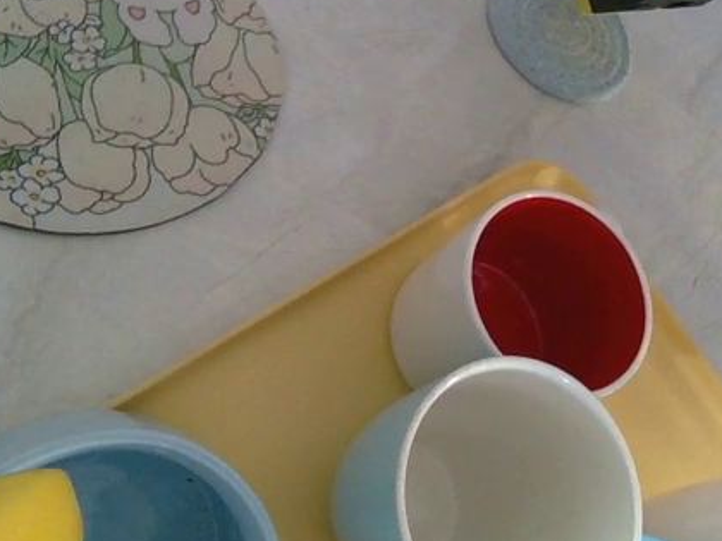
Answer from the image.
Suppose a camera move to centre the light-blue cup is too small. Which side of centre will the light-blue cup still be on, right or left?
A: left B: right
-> B
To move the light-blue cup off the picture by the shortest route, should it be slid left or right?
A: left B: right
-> B
